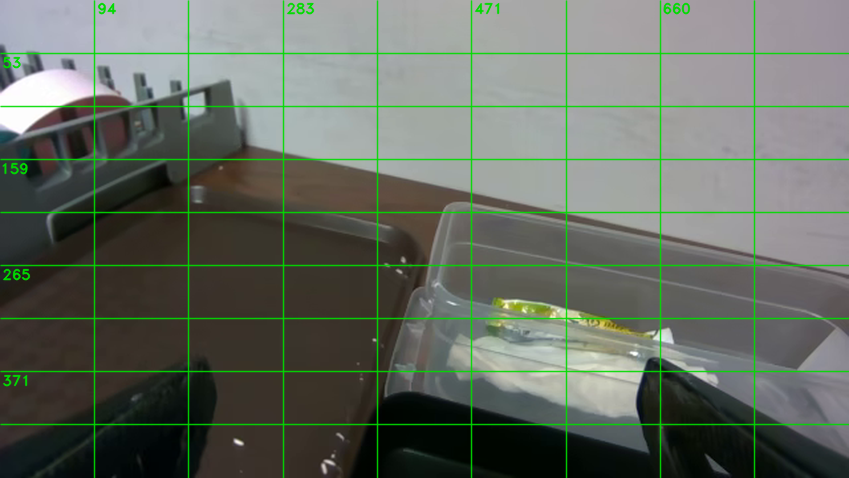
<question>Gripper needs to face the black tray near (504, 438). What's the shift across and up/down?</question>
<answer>4.7 centimetres right; 13.5 centimetres down</answer>
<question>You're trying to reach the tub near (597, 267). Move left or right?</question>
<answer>Right</answer>
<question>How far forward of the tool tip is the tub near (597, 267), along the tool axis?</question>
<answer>23.9 centimetres</answer>
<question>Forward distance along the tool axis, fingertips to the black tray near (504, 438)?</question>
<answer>10.3 centimetres</answer>
